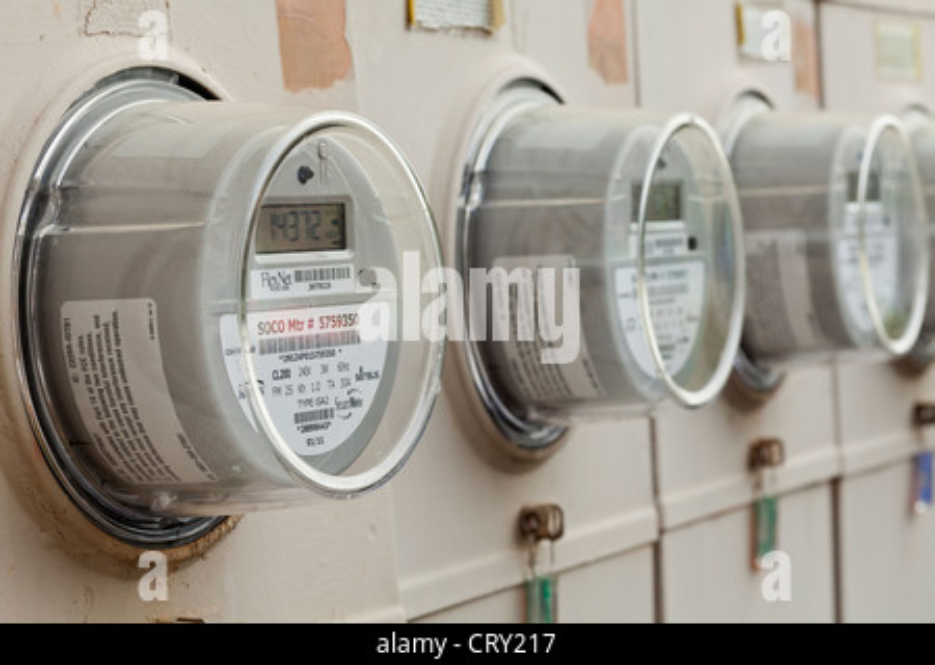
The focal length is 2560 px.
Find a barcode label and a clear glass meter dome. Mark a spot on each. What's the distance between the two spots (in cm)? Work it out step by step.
Barcode label: pixel (302, 281), depth ≈ 108.9 cm
Clear glass meter dome: pixel (219, 304), depth ≈ 102.7 cm
Gap across the image ≈ 3.1 cm
Depth gap = 108.9 - 102.7 = 6.2 cm
Distance = sqrt(gap across the image^2 + depth gap^2) = sqrt(3.1^2 + 6.2^2) = 6.9 cm
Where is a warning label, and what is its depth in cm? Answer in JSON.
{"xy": [127, 391], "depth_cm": 103.8}
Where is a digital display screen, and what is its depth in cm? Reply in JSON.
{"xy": [302, 229], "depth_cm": 109.4}
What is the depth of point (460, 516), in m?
1.339
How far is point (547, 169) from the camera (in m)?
1.310
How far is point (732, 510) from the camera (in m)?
1.636
